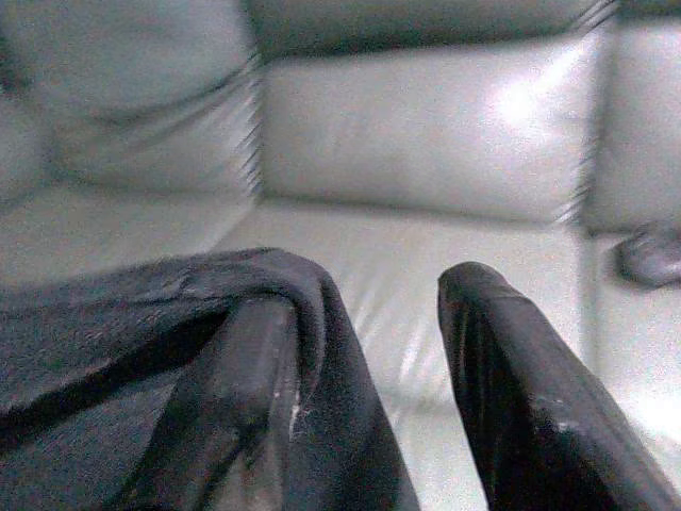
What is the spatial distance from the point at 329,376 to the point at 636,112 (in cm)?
62.9

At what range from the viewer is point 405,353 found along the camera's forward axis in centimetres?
47.8

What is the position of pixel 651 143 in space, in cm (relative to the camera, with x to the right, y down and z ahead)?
(39.8, -14.2, 54.2)

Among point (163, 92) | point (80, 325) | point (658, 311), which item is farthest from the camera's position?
point (163, 92)

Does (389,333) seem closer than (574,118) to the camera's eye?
Yes

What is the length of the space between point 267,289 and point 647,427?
461 millimetres

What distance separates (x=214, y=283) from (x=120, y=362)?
0.085 ft

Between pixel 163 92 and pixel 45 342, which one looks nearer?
pixel 45 342

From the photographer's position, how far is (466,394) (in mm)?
82

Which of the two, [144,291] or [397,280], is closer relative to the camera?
[144,291]

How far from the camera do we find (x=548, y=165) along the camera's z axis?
59.7cm

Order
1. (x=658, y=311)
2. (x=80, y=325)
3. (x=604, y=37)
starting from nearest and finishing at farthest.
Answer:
(x=80, y=325) < (x=658, y=311) < (x=604, y=37)

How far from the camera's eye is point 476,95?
602mm

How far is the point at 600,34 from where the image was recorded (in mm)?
568

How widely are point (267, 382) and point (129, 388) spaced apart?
4.5 cm

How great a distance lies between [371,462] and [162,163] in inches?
32.54

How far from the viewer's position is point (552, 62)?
0.582m

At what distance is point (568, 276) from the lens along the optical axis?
1.821ft

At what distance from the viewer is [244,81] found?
793 mm

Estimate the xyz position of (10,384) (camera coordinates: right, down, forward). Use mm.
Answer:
(-66, 26, 84)

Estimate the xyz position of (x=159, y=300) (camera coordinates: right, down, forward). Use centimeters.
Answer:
(-3.6, 0.9, 8.3)

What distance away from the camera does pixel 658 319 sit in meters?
0.471

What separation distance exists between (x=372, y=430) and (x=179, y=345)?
0.176 feet
